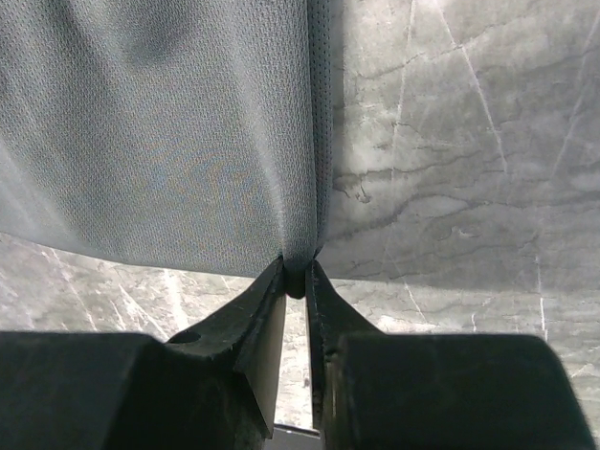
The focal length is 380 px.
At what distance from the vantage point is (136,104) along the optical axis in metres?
0.124

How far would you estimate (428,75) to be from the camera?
91 mm

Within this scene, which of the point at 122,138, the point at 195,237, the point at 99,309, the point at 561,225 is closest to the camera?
the point at 561,225

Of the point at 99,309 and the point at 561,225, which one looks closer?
the point at 561,225

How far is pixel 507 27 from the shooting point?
0.260 ft

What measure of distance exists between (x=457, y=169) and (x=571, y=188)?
0.029 meters

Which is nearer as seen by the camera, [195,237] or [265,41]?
[265,41]

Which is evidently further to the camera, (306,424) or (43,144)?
(306,424)

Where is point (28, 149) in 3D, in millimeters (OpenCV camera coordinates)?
(-114, -31, 158)

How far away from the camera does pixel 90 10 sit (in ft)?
0.351

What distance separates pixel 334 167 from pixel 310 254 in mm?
36

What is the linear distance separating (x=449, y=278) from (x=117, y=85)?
129 millimetres

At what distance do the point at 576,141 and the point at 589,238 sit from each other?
1.26 inches

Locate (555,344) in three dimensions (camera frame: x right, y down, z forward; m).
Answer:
(0.093, 0.043, 0.133)

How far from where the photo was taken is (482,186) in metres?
0.105

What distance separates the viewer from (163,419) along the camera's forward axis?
0.132 feet

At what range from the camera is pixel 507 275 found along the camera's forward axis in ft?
0.397

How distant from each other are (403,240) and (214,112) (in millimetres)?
74

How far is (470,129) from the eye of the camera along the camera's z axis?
0.314ft

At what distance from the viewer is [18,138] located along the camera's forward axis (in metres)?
0.156

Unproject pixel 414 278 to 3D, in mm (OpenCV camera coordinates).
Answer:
(42, 19, 136)

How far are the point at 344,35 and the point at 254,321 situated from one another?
0.236 feet

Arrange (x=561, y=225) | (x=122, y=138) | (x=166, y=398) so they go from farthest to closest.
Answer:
(x=122, y=138) → (x=561, y=225) → (x=166, y=398)
